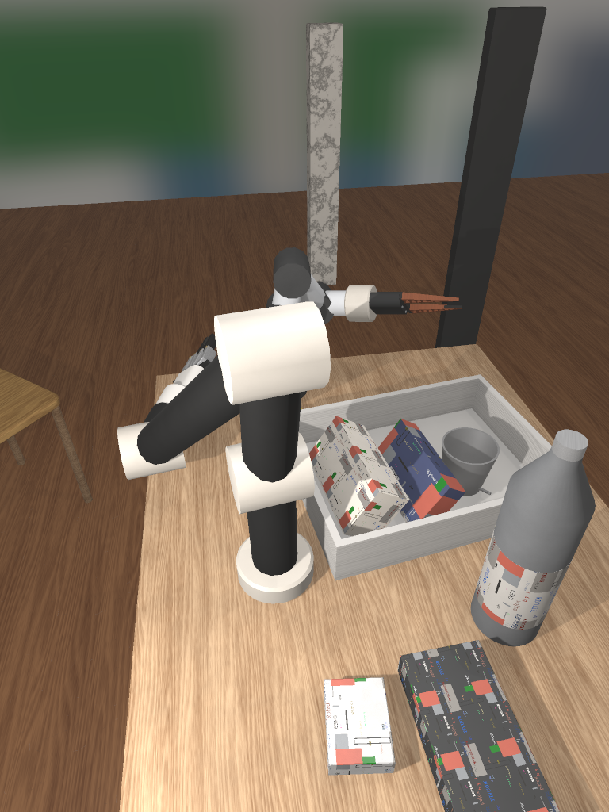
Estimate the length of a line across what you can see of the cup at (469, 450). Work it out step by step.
Actual size ≈ 9.4 cm
Opposite edges: (457, 428), (485, 478)
Size in the image = √((485 - 457)² + (478 - 428)²) = 57 px
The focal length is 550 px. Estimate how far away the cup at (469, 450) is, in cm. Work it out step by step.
Depth = focal length × actual size / size in the image = 550 × 9.4 / 57 = 90.7 cm
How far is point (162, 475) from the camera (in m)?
0.944
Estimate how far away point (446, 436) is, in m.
0.891
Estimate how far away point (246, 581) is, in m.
0.737
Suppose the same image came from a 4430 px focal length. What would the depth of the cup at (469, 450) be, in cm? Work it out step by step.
Depth = focal length × actual size / size in the image = 4430 × 9.4 / 57 = 730.6 cm
